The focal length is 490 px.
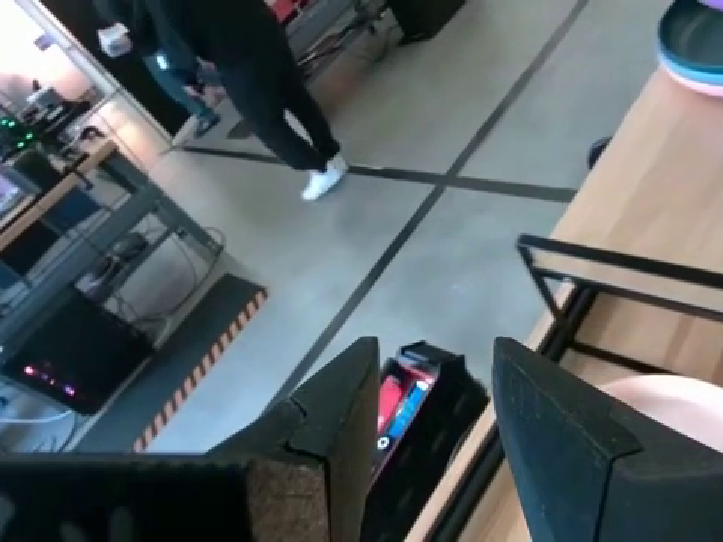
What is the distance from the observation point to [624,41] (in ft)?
7.526

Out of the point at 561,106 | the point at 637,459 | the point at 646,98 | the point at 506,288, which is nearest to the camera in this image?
the point at 637,459

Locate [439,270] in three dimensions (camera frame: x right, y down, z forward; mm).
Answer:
(316, -3, 1960)

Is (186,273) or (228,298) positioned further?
(186,273)

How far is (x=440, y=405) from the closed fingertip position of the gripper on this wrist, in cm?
108.6

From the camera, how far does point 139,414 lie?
2425mm

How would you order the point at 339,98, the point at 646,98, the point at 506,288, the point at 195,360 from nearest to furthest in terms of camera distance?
the point at 646,98
the point at 506,288
the point at 195,360
the point at 339,98

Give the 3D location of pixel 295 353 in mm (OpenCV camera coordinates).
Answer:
(-277, 352, 2116)

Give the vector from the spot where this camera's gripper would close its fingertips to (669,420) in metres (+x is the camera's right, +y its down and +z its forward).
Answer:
(0.249, 0.110, 0.292)

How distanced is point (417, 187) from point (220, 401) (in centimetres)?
135.6

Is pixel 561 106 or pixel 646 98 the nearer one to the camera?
pixel 646 98

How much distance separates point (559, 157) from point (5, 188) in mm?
3216

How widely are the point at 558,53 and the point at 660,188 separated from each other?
254.2 cm

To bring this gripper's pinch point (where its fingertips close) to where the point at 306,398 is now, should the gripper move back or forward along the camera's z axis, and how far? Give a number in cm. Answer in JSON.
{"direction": "back", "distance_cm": 3.3}

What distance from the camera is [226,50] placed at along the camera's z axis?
2.084 m

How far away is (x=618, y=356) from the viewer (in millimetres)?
460

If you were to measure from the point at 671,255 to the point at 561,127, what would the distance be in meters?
2.014

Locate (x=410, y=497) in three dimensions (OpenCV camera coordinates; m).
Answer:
(0.113, 0.521, 1.107)

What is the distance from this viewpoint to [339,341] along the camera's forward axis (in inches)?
79.32

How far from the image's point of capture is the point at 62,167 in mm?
2603

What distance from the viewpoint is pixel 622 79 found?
2.116 meters

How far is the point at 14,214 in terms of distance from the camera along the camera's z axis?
250.5cm

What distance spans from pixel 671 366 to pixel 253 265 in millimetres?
2520

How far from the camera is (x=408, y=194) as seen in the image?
241.4cm

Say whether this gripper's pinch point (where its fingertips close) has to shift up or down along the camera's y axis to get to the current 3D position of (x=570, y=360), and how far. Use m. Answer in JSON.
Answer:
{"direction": "down", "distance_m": 0.072}

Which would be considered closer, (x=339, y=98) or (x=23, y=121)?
(x=23, y=121)

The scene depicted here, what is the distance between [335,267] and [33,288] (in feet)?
5.168
